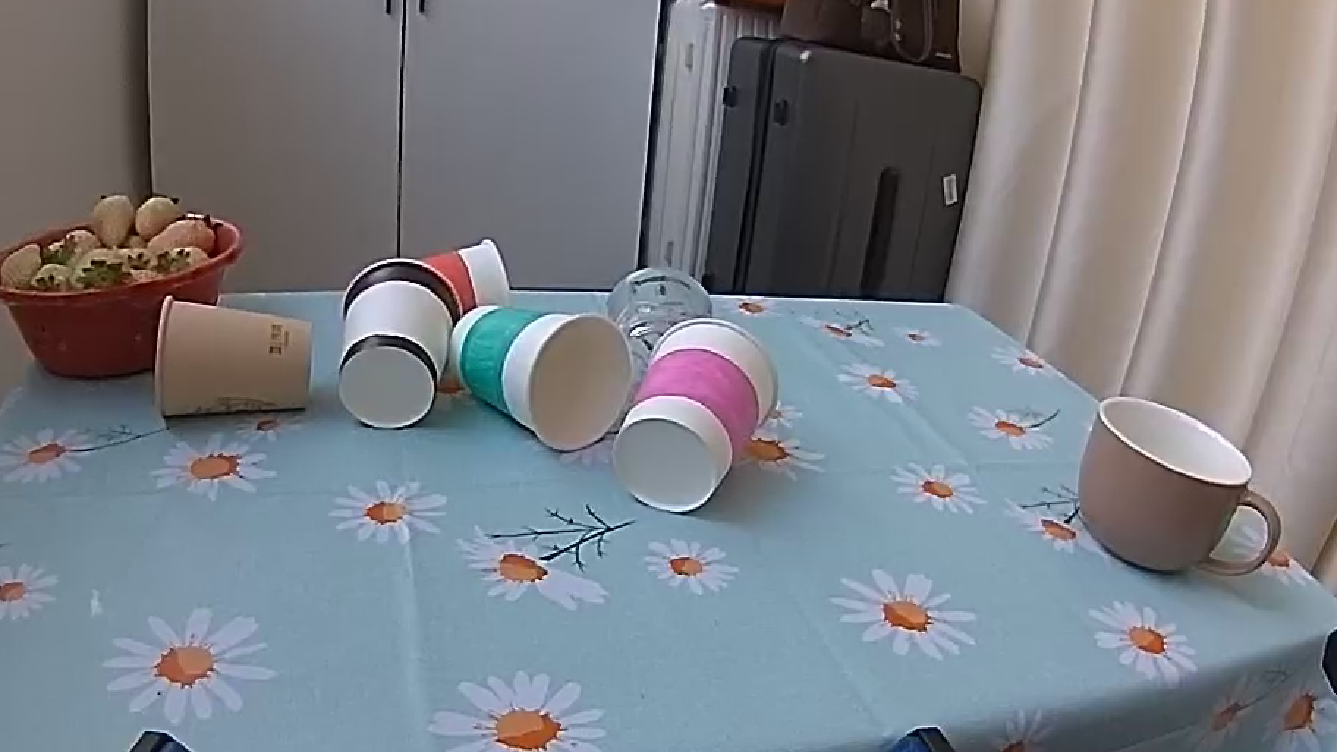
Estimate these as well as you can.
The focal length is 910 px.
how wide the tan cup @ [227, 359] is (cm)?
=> ~5.9 centimeters
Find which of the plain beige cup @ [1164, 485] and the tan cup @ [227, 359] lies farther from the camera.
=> The tan cup
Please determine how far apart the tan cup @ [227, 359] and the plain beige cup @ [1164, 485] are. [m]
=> ~0.508 meters
